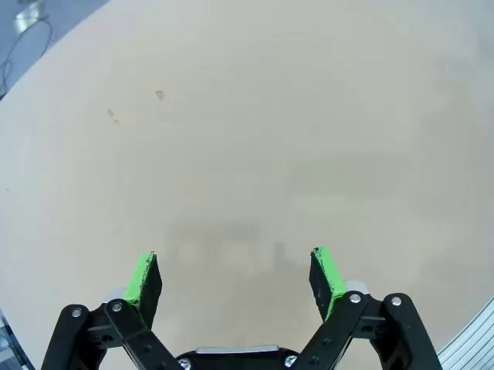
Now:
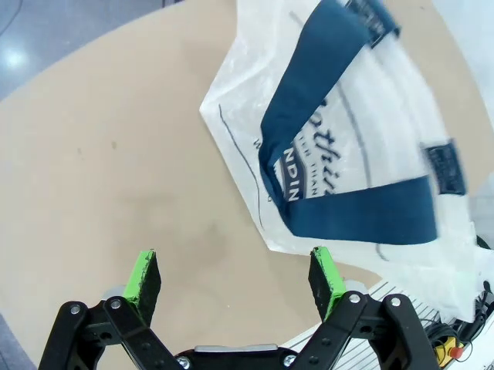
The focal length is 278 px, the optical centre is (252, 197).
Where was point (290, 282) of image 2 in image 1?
[435, 255]
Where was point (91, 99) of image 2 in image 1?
[118, 45]
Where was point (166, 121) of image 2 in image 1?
[221, 47]
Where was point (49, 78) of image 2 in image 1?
[67, 41]
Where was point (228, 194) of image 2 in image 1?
[330, 129]
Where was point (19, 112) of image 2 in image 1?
[33, 85]
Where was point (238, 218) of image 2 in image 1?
[349, 163]
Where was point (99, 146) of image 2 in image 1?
[132, 94]
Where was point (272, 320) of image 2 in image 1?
hidden
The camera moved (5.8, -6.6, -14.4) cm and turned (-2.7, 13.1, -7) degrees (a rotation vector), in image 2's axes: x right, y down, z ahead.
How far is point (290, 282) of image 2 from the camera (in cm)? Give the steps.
In image 1: (435, 255)
Lens distortion: too large to triangulate
Estimated depth ≈ 41.4 cm
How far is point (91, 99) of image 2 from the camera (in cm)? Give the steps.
In image 1: (118, 45)
Lens distortion: too large to triangulate
Estimated depth ≈ 37.7 cm
